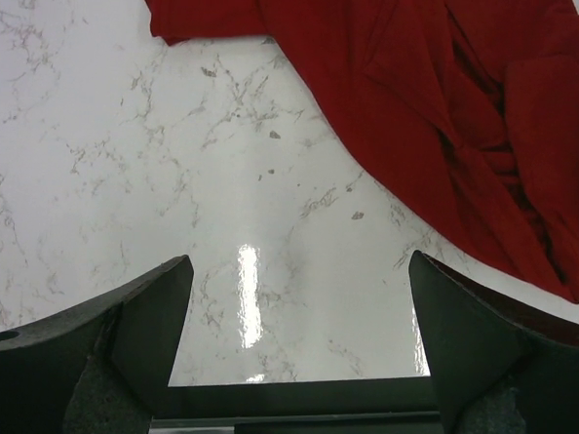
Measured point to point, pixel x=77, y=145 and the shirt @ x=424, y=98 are 314 mm apart.
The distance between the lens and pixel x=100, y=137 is 361 mm.
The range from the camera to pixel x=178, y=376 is 331 mm.
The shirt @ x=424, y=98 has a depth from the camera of 303 mm.
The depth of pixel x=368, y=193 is 337 mm.
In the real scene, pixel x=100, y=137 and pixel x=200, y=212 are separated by 120 mm, point to point.
